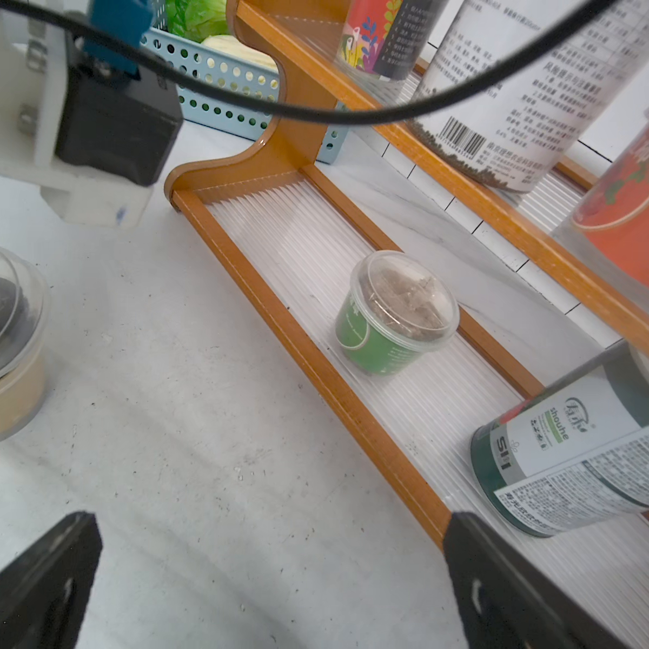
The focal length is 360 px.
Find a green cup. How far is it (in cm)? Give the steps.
Location: (400, 312)
Endpoints: (353, 362), (429, 271)
Apparent size = √((429 − 353)² + (362 − 271)²) = 119 px
Real size ≈ 8.5 cm
Depth = focal length × real size / apparent size = 360 × 8.5 / 119 = 25.7 cm
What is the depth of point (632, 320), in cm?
15.2
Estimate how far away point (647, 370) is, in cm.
17.0
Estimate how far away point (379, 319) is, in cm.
24.2
